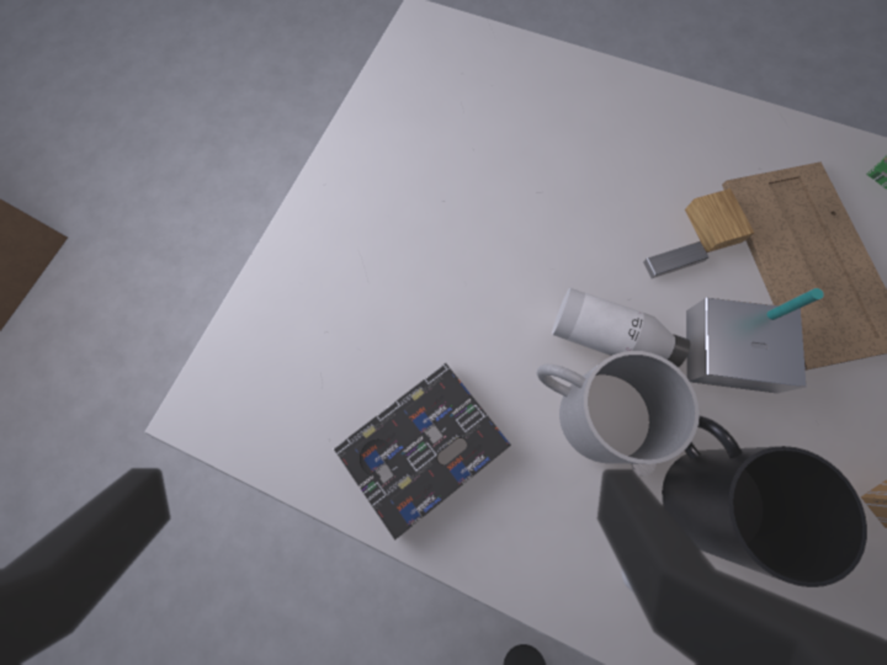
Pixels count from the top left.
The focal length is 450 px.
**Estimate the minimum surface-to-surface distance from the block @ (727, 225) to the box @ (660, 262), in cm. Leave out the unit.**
0.7

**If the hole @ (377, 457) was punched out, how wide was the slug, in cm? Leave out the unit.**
3.4

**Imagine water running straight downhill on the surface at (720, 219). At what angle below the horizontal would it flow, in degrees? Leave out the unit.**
0

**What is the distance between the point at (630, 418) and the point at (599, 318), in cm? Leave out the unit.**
10.4

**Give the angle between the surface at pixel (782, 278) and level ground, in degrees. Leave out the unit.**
0

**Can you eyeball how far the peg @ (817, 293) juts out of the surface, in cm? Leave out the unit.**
5.6

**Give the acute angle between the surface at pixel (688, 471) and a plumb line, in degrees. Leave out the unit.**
0

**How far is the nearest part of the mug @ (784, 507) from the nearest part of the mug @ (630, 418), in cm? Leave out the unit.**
0.5

